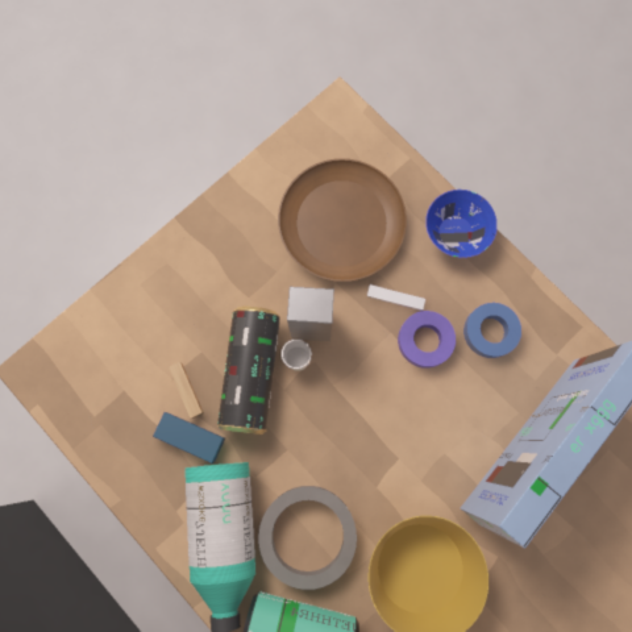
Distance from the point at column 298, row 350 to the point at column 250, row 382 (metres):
0.080 meters
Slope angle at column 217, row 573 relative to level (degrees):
1°
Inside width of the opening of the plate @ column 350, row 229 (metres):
0.146 meters
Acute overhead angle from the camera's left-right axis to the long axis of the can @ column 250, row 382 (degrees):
84°
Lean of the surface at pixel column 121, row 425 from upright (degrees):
90°
